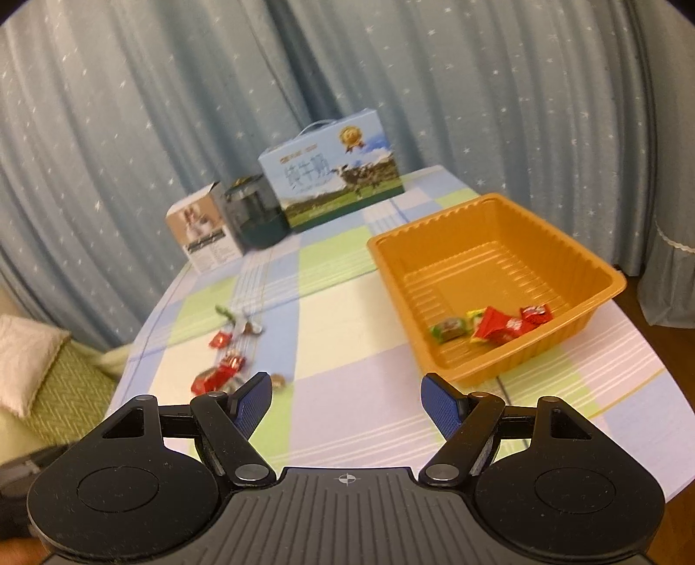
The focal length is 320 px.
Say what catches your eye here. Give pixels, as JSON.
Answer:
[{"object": "green zigzag-patterned sofa", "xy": [57, 383]}, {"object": "pale cushion", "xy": [26, 357]}]

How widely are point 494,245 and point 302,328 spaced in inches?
12.17

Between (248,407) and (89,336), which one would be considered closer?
(248,407)

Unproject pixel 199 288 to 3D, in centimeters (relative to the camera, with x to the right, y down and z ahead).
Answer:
(-35.4, -2.9, 72.1)

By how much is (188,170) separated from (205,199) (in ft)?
0.874

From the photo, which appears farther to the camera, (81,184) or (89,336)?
(89,336)

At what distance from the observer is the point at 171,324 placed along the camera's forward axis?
0.636 meters

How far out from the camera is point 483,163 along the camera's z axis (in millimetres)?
869

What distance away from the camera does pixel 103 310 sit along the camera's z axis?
1.078 metres

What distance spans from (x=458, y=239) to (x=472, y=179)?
1.905 ft

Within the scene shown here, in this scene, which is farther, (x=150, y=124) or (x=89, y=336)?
(x=89, y=336)

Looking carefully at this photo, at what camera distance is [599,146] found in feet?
2.489

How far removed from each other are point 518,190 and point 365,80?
628mm

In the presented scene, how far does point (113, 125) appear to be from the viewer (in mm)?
695

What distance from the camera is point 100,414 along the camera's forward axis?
35.64 inches

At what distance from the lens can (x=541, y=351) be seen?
0.895ft

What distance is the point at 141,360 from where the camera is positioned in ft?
1.852

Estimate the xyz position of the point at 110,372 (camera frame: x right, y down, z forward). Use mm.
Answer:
(-989, 299, 1075)
